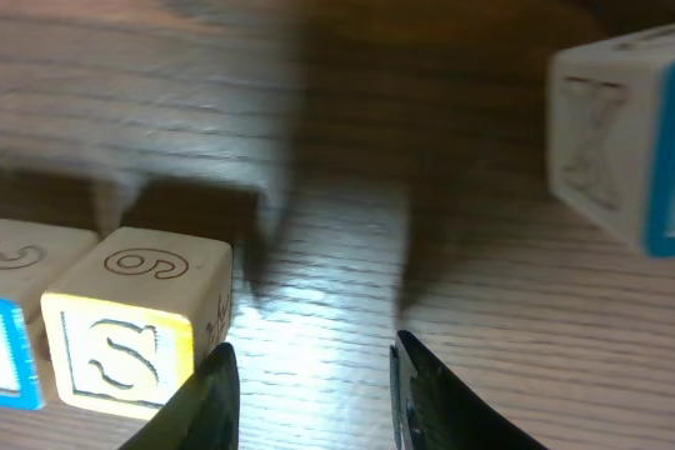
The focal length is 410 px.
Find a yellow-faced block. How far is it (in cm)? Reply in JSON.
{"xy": [136, 306], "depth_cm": 7.7}
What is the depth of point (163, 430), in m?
0.060
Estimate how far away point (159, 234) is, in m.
0.101
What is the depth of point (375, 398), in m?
0.119
